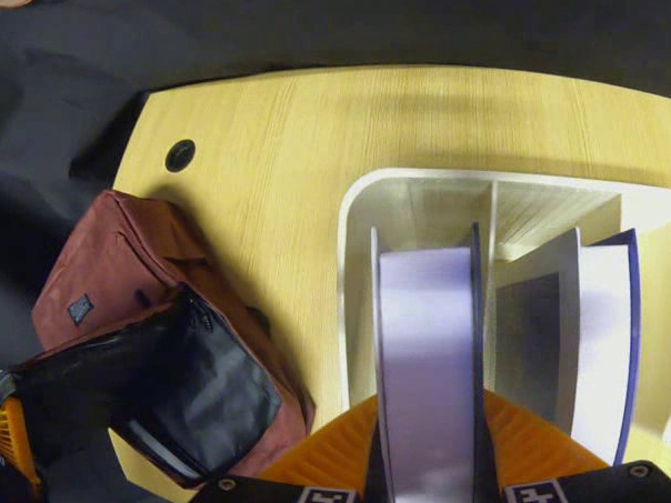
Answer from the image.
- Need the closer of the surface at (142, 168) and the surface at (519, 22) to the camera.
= surface at (519, 22)
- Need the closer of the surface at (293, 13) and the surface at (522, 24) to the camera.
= surface at (522, 24)
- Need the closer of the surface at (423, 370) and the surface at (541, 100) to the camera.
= surface at (423, 370)
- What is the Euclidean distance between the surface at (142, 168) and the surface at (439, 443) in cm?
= 58.3
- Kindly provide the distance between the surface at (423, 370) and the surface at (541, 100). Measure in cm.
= 42.7
